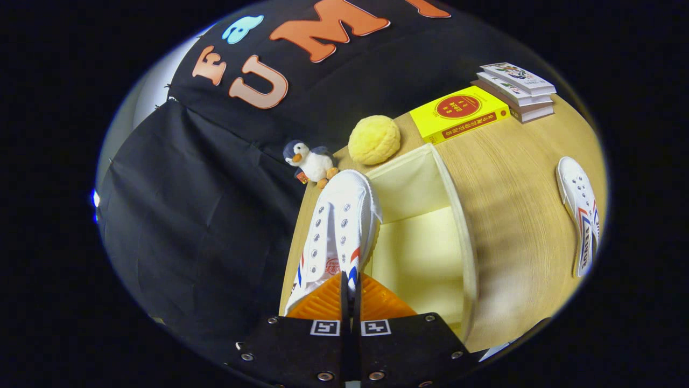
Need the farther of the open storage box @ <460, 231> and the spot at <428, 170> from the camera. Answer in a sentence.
That's the spot at <428, 170>.
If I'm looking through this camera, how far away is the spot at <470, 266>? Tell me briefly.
Roughly 10.0 centimeters.
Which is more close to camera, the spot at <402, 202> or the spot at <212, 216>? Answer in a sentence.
The nearer one is the spot at <402, 202>.
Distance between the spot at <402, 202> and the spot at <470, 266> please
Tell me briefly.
Around 19.5 centimeters, point to point.
